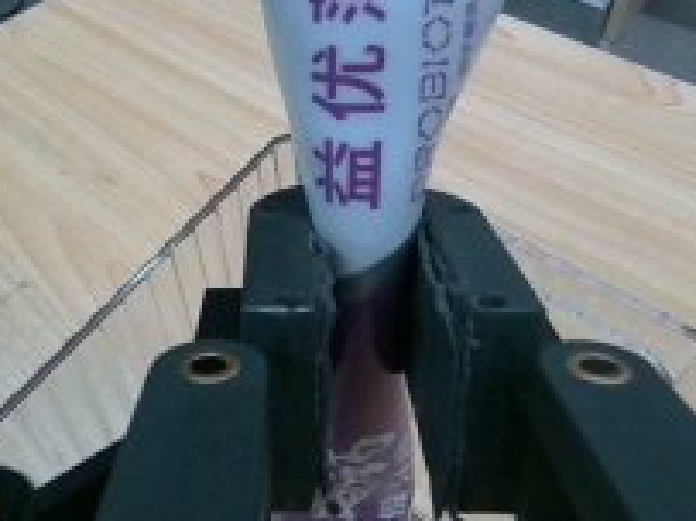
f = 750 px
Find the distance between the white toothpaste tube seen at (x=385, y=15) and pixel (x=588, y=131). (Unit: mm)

Approx. 274 mm.

